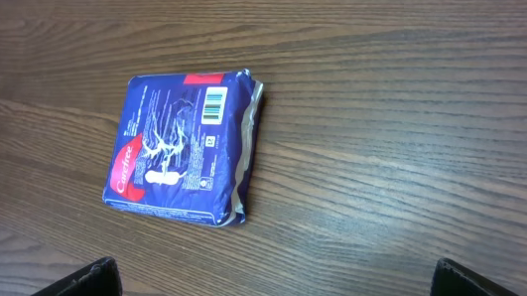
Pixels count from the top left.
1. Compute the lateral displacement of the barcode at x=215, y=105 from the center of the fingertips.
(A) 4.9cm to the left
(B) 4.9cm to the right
A
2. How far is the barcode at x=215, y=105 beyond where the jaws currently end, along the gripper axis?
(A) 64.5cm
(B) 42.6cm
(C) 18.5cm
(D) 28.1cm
C
